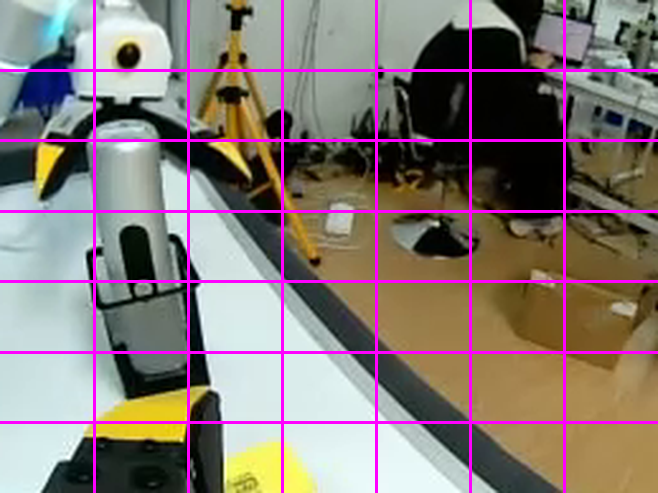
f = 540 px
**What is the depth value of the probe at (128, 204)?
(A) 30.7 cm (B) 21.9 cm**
A

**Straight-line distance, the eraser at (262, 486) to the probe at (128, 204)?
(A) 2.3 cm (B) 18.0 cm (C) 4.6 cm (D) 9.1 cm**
B

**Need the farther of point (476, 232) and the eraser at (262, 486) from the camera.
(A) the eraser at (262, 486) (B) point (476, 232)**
B

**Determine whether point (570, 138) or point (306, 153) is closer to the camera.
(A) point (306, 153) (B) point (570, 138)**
A

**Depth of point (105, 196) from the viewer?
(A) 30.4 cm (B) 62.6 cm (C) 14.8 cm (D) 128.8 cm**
A

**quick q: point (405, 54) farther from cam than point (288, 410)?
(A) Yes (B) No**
A

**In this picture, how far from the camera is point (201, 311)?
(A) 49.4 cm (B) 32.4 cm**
A

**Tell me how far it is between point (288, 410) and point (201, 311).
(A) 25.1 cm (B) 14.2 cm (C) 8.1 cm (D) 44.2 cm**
B

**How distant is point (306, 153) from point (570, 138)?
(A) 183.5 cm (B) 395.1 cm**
A

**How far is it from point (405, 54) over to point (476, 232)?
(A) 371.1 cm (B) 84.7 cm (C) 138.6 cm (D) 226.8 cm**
C

